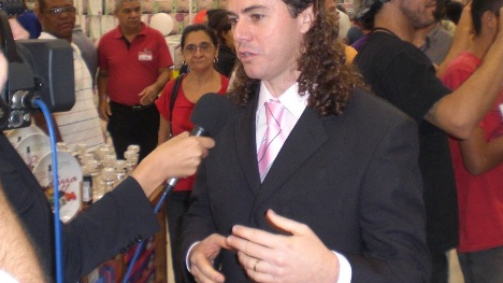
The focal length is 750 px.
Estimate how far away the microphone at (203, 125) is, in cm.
130.0
